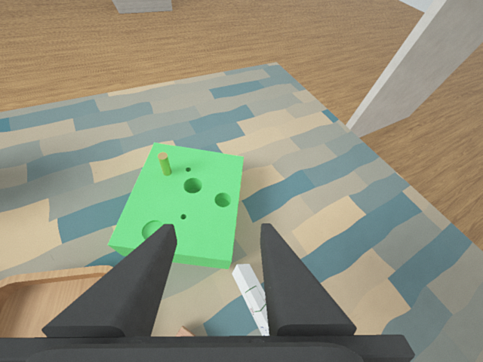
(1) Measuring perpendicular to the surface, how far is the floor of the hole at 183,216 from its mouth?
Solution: 1.1 cm
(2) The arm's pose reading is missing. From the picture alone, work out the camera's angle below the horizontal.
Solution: 56°
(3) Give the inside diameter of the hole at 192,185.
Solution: 2.1 cm
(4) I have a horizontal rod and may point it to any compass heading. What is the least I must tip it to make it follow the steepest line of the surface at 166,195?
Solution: 0°
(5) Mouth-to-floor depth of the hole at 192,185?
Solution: 2.5 cm
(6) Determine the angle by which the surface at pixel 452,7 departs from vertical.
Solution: 0°
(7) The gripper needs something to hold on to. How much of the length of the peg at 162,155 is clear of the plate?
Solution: 3.0 cm
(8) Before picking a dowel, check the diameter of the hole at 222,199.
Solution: 1.8 cm
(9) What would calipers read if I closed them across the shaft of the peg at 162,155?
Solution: 1.0 cm
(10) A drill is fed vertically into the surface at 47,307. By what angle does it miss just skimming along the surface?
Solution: 90°
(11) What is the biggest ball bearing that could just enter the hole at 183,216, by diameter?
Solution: 0.6 cm
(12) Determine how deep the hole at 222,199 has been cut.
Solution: 1.5 cm
